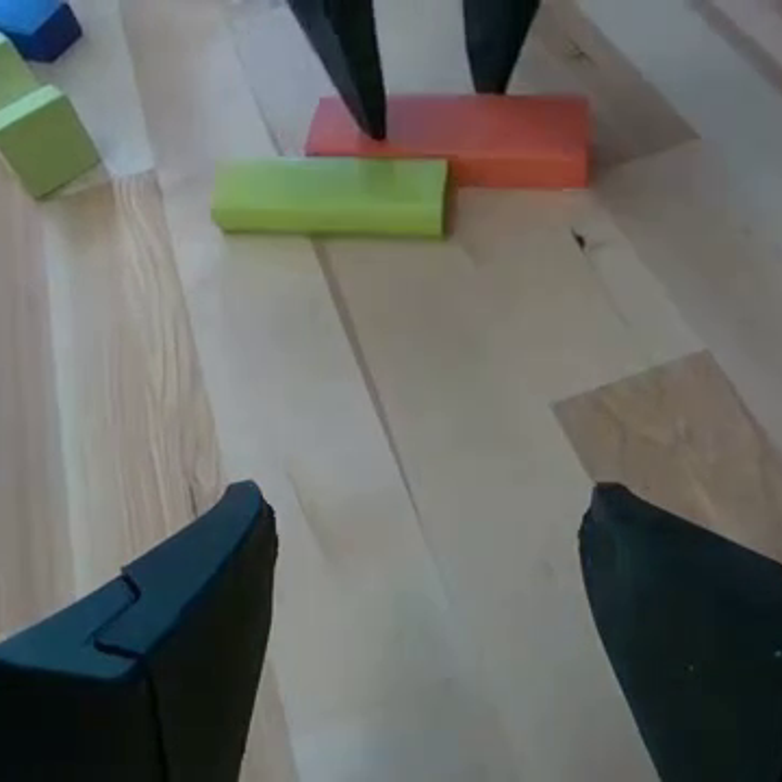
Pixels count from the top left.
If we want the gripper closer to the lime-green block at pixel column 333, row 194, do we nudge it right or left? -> Left.
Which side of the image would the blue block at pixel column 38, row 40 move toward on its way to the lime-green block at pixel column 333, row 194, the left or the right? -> Right.
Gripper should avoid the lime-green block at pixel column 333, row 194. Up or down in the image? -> Down.
